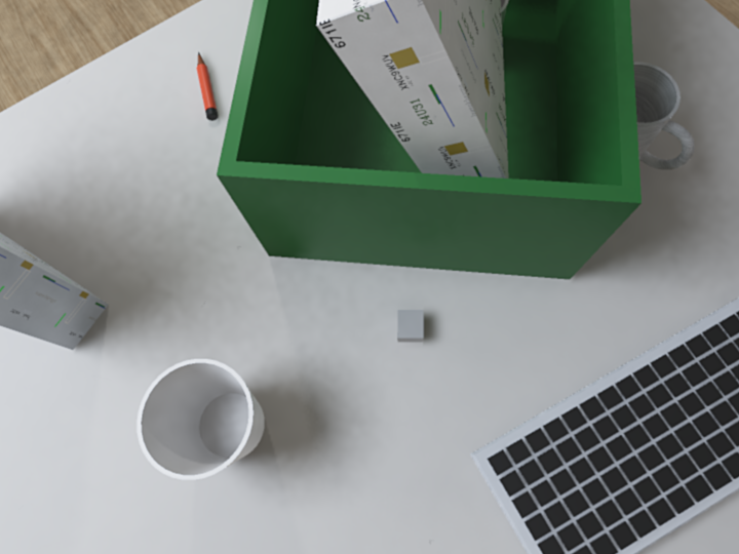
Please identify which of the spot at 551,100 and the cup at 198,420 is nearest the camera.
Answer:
cup at 198,420
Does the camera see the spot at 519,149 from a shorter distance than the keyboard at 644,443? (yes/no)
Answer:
No
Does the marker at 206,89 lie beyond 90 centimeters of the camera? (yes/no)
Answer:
No
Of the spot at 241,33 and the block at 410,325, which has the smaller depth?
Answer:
block at 410,325
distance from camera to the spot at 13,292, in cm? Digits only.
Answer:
43.9
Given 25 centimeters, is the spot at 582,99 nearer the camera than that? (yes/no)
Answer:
No
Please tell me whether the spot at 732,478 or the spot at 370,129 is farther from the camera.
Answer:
spot at 370,129
